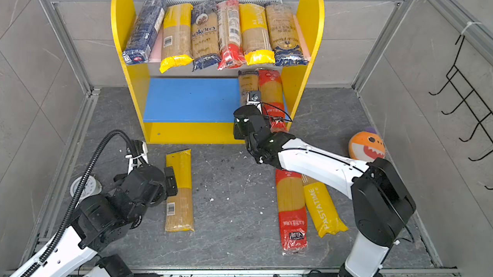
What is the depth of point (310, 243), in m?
0.818
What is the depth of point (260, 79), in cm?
102.5
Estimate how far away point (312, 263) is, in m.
0.797
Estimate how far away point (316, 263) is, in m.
0.796
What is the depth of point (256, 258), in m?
0.803
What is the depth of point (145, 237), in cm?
84.2
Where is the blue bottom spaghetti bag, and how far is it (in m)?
(288, 49), 0.701 m
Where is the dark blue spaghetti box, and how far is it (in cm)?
(144, 24), 75.1 cm
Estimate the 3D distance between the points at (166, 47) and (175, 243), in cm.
56.3
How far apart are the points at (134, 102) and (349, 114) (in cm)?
84.3
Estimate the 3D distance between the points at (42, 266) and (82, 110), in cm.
86.8
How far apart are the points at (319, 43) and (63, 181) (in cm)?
92.2
